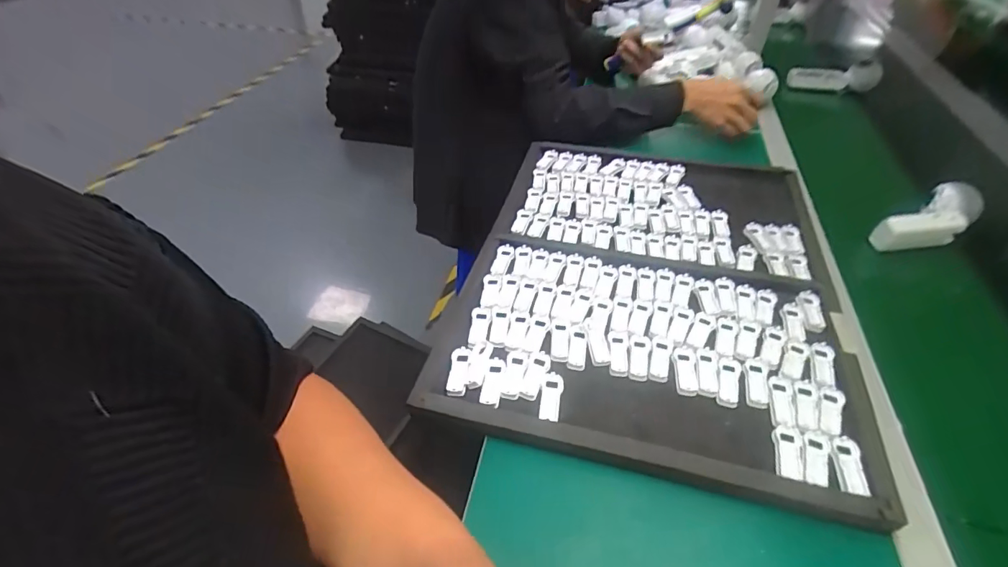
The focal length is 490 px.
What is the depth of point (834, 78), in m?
1.000
